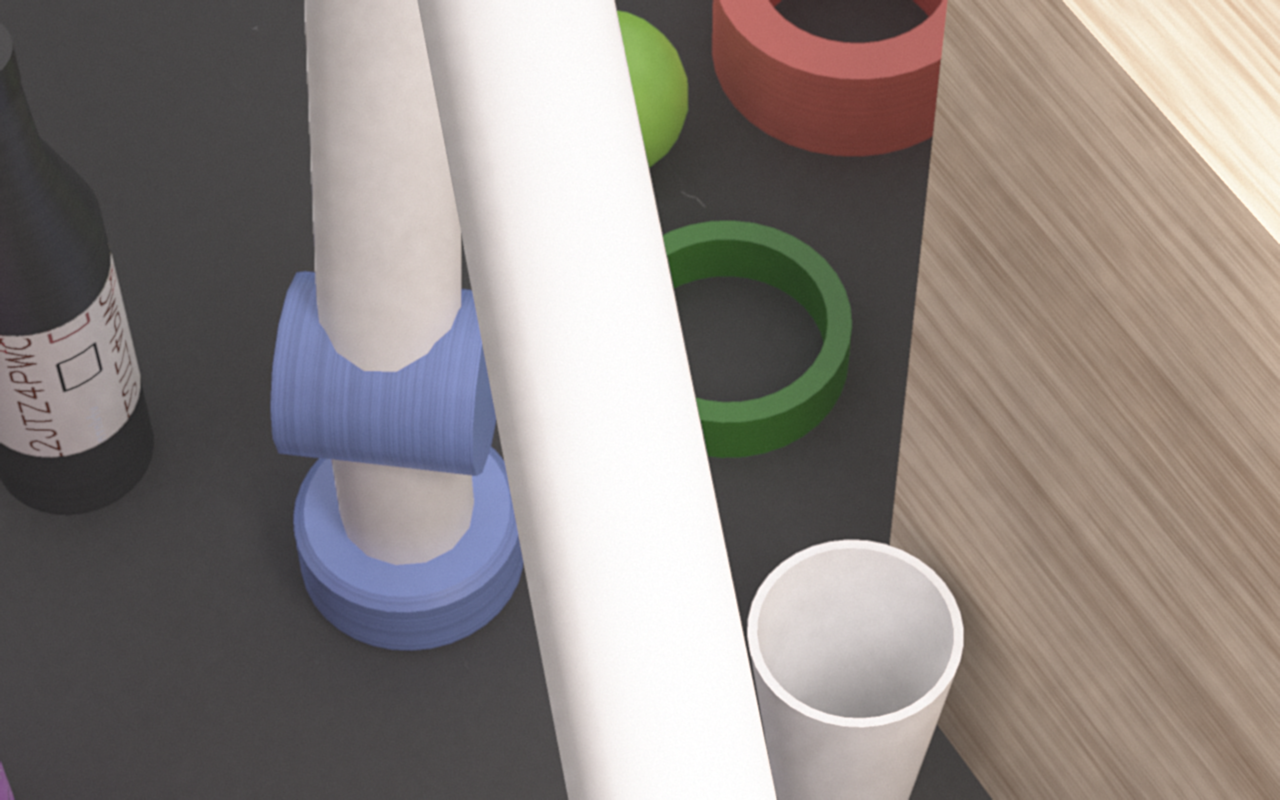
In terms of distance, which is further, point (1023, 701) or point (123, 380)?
point (123, 380)

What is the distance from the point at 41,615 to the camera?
119.2cm

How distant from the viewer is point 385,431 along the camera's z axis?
1081 millimetres

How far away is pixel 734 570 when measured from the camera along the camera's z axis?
47.25 inches

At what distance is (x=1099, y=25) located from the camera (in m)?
0.826

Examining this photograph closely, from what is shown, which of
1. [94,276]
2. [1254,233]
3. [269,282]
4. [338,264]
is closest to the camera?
[1254,233]

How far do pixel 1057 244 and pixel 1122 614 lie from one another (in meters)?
0.133

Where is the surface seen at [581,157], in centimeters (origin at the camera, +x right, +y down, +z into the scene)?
(-1.4, -5.8, 77.9)

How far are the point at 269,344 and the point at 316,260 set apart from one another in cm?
20.0

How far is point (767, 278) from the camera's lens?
4.169 feet

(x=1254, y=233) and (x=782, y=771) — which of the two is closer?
(x=1254, y=233)

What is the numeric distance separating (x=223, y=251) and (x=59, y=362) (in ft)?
0.519

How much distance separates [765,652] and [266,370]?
0.862 feet

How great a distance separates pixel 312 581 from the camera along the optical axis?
1173mm

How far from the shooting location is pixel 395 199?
102.9 centimetres

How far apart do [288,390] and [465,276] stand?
0.209 m

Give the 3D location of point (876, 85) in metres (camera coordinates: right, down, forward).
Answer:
(0.092, -0.123, 1.273)

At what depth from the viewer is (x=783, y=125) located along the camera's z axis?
51.38 inches

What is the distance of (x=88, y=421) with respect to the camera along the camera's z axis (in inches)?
46.14

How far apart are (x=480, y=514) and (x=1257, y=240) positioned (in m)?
0.439

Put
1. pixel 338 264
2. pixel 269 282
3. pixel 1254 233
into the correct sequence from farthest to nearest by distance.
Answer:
pixel 269 282 > pixel 338 264 > pixel 1254 233

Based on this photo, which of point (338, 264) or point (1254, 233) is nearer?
point (1254, 233)

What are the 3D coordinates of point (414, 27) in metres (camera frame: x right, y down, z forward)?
(-0.068, -0.113, 0.991)
